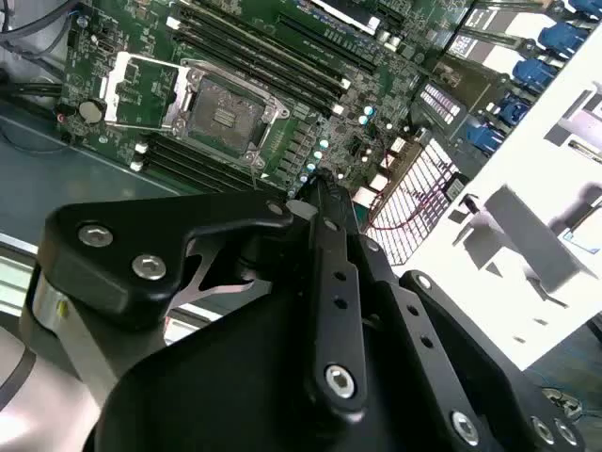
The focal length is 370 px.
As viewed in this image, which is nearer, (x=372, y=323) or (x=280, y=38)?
(x=372, y=323)

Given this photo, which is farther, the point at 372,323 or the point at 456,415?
the point at 372,323

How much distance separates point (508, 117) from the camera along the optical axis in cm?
21.3

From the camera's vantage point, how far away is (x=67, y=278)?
0.07 meters

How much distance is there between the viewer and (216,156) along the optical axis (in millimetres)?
363

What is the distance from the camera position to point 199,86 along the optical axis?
0.33 m

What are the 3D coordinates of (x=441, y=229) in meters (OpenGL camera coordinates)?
(0.084, -0.004, -0.221)

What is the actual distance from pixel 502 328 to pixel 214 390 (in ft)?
1.76

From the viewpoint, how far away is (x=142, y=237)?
8.1 cm

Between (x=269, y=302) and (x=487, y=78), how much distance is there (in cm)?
21.0

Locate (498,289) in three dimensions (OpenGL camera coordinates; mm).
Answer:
(248, -83, -463)

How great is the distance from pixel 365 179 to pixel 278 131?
0.09 meters

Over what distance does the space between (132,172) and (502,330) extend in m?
0.50

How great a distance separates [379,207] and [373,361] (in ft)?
0.89

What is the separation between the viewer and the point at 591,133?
35.0 centimetres

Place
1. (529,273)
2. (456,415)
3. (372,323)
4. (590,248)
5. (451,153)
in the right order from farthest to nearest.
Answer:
(529,273) → (590,248) → (451,153) → (372,323) → (456,415)

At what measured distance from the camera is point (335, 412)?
0.06m

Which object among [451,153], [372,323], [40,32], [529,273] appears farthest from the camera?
[529,273]

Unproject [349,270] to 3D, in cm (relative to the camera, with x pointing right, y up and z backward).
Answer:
(1.3, -1.3, -10.0)

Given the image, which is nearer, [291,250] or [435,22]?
[291,250]

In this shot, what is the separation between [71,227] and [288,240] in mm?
58

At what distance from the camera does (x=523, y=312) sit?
1.581 ft

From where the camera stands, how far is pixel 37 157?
0.32 metres
